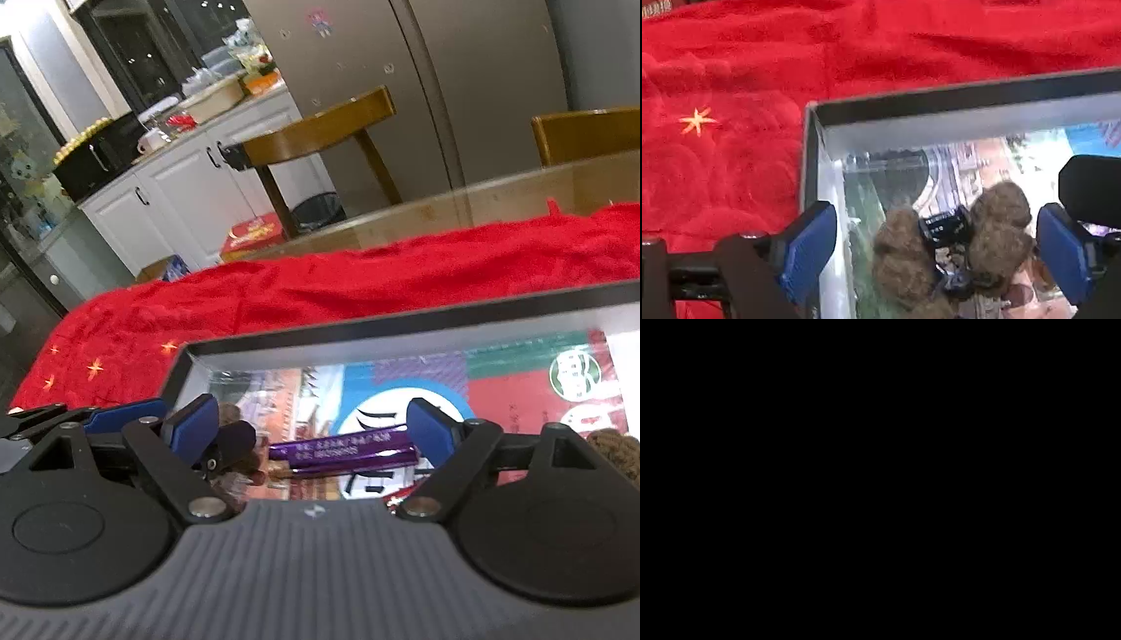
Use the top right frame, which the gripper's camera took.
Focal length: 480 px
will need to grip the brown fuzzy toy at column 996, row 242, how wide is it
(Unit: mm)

Around 18 millimetres across.

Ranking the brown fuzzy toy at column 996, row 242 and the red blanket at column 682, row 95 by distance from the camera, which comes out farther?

The red blanket sits farther back.

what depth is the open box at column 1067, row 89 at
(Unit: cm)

Roughly 21.8 centimetres.

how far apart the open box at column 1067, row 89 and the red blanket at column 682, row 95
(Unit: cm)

About 20.9 centimetres apart.

